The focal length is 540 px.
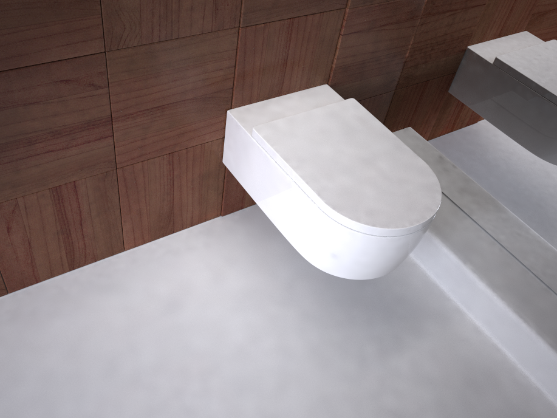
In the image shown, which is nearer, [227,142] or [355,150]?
[355,150]

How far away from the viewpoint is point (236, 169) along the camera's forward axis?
1448 millimetres

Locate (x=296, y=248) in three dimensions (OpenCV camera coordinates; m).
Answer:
(0.04, 0.10, 1.32)

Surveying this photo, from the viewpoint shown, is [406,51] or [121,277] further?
[406,51]

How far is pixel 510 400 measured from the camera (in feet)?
4.55

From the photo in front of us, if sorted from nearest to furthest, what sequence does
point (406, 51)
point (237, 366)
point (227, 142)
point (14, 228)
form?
point (14, 228), point (237, 366), point (227, 142), point (406, 51)

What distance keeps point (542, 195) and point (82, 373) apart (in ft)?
4.07

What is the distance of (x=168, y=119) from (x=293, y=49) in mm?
365

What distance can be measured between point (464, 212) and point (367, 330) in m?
0.50

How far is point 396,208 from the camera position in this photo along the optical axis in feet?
3.88

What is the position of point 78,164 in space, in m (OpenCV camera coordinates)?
(-0.46, -0.10, 1.23)

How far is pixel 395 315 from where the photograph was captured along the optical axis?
1.52m

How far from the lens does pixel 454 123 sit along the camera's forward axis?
62.5 inches

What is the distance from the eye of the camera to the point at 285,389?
4.32 feet

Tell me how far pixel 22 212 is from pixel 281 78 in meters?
0.72

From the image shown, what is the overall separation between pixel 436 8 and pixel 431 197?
61cm

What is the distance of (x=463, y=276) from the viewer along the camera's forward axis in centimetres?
153

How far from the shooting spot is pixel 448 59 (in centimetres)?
153

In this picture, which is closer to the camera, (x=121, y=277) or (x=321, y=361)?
(x=321, y=361)

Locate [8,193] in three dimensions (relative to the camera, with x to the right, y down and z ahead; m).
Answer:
(-0.60, -0.03, 1.18)

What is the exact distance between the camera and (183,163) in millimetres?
1429

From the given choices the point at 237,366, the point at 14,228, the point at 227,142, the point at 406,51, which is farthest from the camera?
the point at 406,51

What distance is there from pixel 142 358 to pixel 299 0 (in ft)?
3.09
